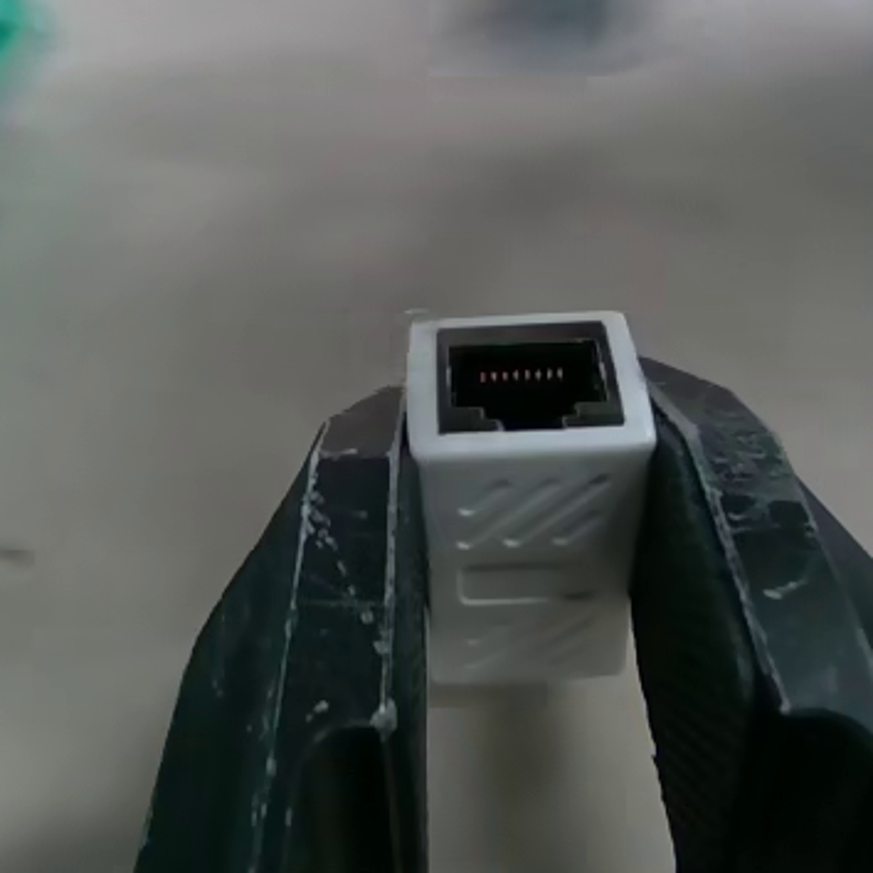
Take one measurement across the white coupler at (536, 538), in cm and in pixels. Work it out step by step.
Real size: about 3.6 cm
Edge pixels: (524, 317), (544, 681)
Apparent size = sqrt((544 - 524)^2 + (681 - 317)^2) = 365 px
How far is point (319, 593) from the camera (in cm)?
6.5
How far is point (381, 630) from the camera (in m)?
0.062
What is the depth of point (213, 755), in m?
0.058
